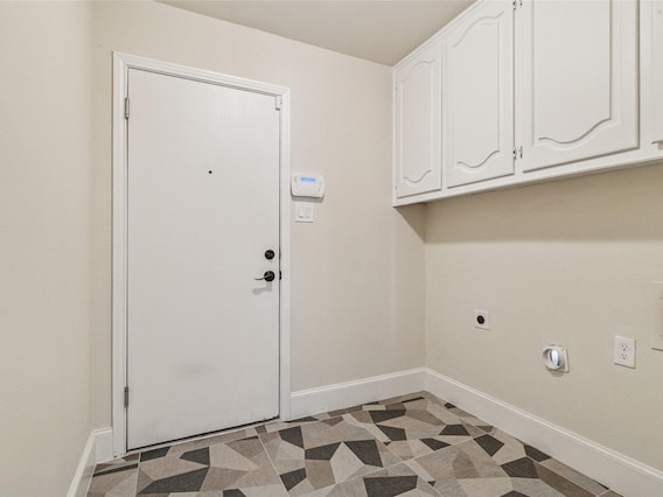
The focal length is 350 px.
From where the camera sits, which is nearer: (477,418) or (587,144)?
(587,144)

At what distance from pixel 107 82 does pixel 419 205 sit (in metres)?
2.11

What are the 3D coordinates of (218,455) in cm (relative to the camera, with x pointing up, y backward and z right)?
(-108, -185, -59)

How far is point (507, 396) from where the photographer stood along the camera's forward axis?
202 centimetres

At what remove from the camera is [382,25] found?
2129 mm

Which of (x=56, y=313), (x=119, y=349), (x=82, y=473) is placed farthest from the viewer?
(x=119, y=349)

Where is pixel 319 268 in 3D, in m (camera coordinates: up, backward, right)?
(-0.14, -2.38, -0.08)

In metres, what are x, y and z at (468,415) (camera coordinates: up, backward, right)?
(-1.07, -2.21, 0.88)

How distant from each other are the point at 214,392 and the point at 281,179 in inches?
53.1

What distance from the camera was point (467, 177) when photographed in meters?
1.96

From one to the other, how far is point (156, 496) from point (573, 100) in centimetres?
246

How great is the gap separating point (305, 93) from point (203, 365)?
1.82 m

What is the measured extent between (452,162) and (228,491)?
6.71 ft

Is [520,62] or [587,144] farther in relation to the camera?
[520,62]

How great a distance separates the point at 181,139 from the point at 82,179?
55cm

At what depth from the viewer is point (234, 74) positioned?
2143mm

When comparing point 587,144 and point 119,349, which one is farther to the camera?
point 119,349

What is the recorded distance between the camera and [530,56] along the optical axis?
5.21 feet

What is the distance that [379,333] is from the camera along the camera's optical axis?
258 centimetres

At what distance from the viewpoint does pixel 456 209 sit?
243 centimetres

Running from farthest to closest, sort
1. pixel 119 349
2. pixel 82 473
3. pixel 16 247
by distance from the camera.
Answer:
1. pixel 119 349
2. pixel 82 473
3. pixel 16 247

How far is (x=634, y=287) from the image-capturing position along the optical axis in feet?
4.81

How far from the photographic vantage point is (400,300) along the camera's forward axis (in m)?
2.65
